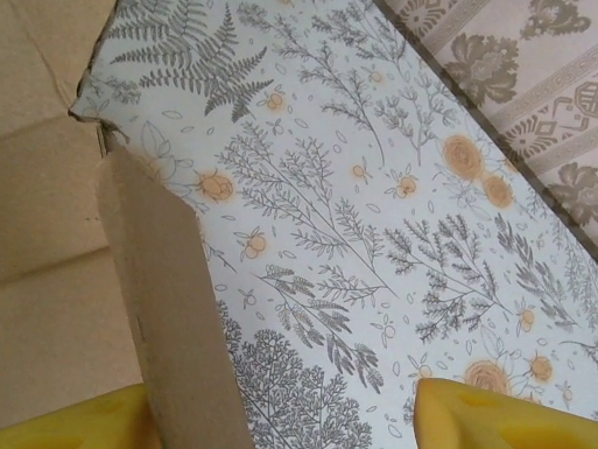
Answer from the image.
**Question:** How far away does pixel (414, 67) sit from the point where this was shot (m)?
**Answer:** The depth is 0.391 meters.

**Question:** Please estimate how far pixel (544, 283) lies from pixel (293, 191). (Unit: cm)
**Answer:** Close to 22.4 centimeters.

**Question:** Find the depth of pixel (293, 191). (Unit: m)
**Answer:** Depth: 0.312 meters.

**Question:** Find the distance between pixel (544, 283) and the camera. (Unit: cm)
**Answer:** About 37.3 centimeters from the camera.

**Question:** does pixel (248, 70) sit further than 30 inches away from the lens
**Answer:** no

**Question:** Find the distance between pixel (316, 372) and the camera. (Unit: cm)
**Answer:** About 28.0 centimeters.

